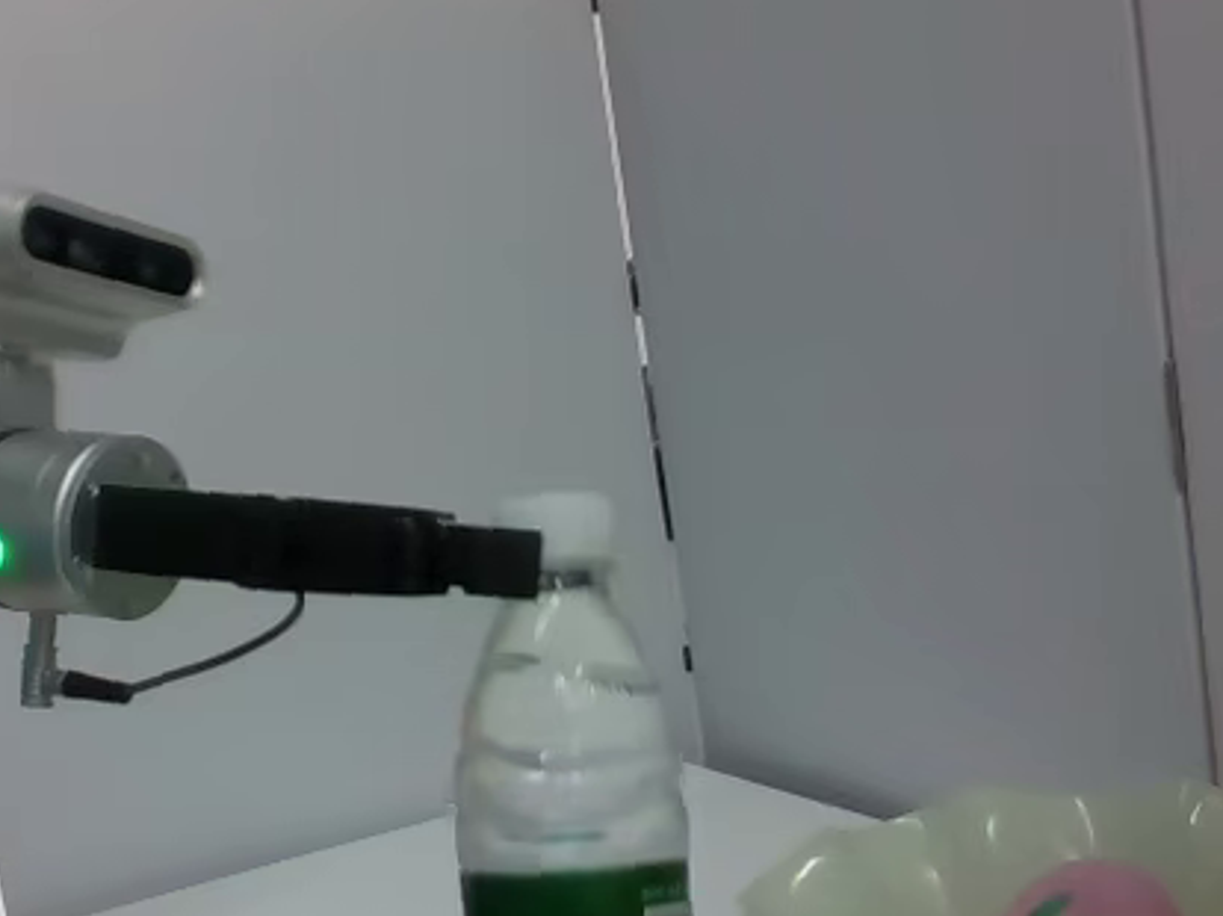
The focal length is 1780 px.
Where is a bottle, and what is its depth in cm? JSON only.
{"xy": [574, 822], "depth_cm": 46.3}
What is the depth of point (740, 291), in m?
0.908
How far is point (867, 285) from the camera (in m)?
0.807
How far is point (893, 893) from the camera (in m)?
0.652
